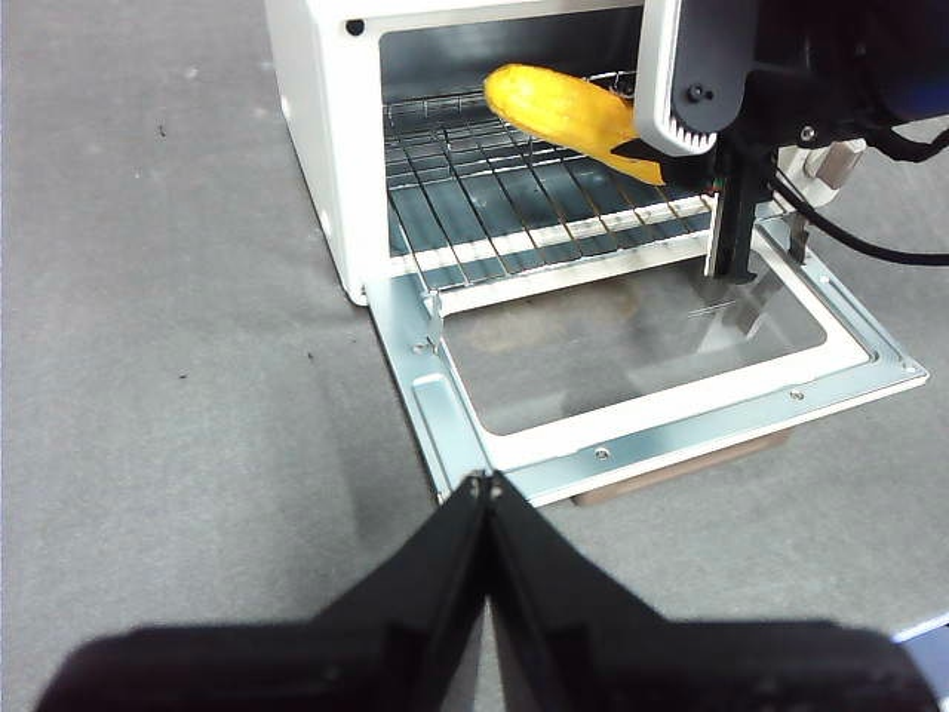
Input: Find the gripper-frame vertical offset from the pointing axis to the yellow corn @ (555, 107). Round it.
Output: 7 cm up
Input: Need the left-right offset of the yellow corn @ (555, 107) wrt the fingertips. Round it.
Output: 3 cm to the right
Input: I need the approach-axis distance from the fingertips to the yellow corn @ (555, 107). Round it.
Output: 25 cm
